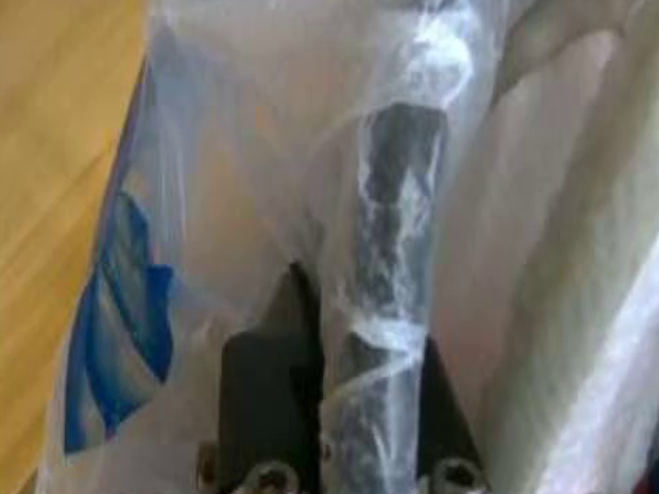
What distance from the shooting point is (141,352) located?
0.143 meters

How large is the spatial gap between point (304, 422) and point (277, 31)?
4.9cm

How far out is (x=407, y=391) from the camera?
9.8 cm

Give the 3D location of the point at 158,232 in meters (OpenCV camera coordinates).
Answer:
(-0.035, -0.002, 0.139)

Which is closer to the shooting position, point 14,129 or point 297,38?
point 297,38

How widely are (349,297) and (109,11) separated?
32.0 cm

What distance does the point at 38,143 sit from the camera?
1.097 ft

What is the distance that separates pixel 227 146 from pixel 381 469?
0.057 meters

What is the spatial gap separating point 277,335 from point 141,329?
37 mm

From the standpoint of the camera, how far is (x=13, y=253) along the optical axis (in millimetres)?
308

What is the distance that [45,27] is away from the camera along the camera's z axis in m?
0.363

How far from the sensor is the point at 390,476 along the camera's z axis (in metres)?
0.094

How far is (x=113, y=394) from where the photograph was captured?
0.145 metres

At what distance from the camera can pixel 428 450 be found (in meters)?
0.106

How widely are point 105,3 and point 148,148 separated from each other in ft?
0.886

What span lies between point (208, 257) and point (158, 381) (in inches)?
0.92

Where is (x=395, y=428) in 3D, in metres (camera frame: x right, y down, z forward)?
(0.009, 0.019, 0.096)

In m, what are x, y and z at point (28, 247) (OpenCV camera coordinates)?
(-0.140, 0.000, 0.311)

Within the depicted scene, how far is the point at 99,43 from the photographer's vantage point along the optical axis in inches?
14.48
